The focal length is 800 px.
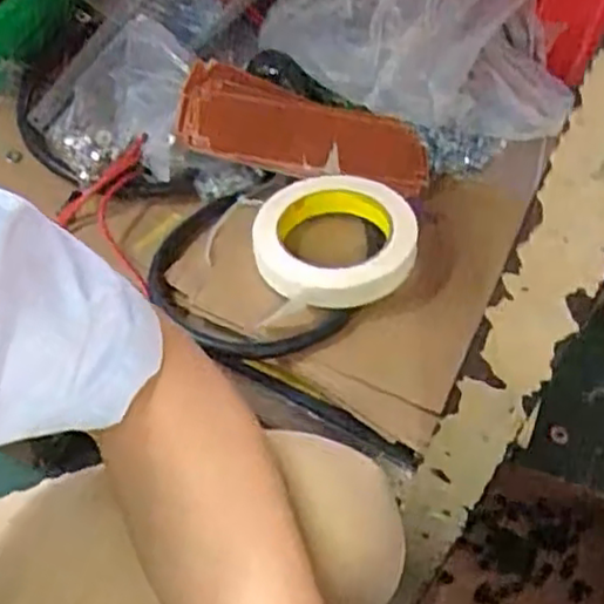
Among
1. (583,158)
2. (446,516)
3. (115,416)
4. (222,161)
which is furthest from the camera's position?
(222,161)

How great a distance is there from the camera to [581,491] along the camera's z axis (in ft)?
2.82

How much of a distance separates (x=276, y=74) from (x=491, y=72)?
0.19 metres

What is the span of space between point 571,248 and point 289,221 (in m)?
0.30

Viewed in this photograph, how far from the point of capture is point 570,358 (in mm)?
975

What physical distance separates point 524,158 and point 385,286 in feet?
0.63

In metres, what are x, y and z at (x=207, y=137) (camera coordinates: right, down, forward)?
(-0.069, -0.119, 0.573)

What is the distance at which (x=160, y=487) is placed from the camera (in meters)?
0.35

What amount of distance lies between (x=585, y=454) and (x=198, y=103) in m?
0.64

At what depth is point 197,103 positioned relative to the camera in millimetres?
590

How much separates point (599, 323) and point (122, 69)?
0.66 m

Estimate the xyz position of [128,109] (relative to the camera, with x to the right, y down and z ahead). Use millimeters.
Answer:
(-132, -146, 601)

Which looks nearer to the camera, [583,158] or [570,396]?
[583,158]

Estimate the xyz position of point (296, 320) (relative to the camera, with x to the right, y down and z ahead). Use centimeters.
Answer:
(-0.4, 1.2, 53.1)

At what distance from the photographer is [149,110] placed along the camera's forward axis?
596 mm

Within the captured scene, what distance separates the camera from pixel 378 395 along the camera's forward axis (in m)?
0.50

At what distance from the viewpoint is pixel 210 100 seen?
591mm

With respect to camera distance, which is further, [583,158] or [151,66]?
[151,66]

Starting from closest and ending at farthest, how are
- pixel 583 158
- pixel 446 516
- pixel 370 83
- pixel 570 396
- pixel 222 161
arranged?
pixel 583 158, pixel 446 516, pixel 222 161, pixel 370 83, pixel 570 396

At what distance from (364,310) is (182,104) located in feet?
0.69

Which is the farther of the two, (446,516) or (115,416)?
(446,516)

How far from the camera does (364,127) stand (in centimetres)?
62.5

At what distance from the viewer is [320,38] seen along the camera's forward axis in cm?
66.3
